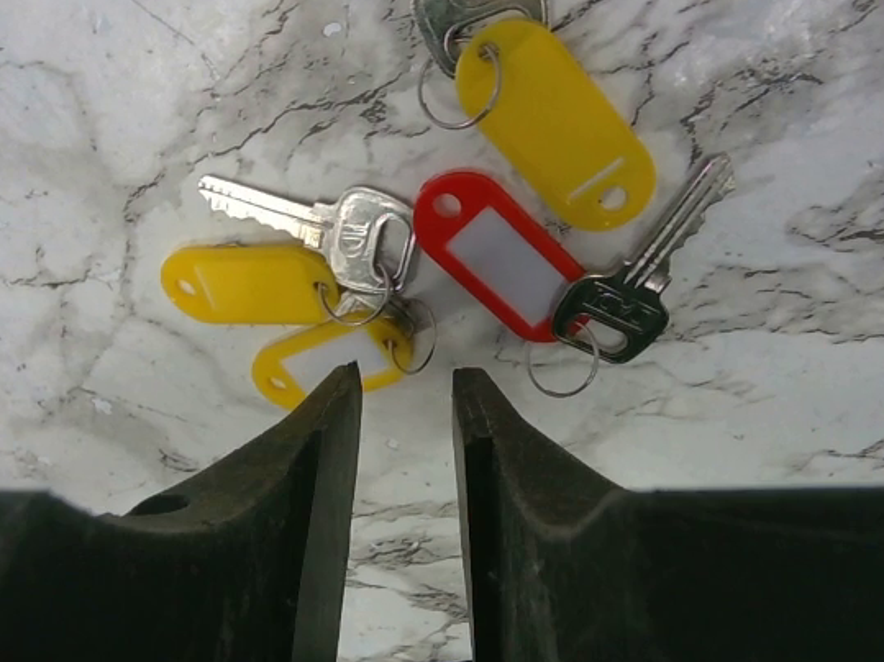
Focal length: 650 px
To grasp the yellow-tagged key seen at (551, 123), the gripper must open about 0.02m.
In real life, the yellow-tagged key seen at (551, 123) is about 0.05m long.
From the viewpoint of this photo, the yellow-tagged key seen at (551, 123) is 0.13m away.
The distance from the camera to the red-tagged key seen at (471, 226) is 0.14m.
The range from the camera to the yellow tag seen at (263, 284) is 0.16m.
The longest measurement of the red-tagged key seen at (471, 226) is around 0.04m.
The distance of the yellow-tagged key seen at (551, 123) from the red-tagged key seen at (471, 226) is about 0.03m.
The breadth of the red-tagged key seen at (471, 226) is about 0.02m.
